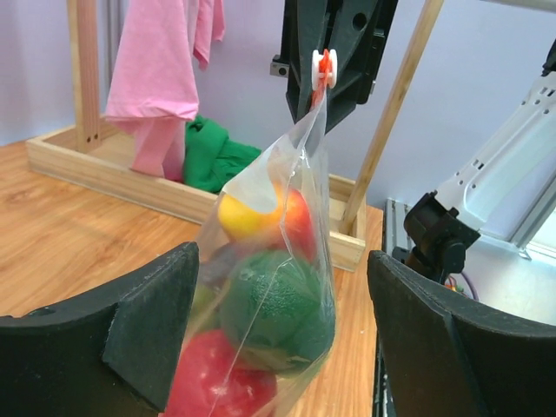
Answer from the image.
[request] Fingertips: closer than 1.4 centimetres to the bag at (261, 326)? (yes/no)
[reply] no
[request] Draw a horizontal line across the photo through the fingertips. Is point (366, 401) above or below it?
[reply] below
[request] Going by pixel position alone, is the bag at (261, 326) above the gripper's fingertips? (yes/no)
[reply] no
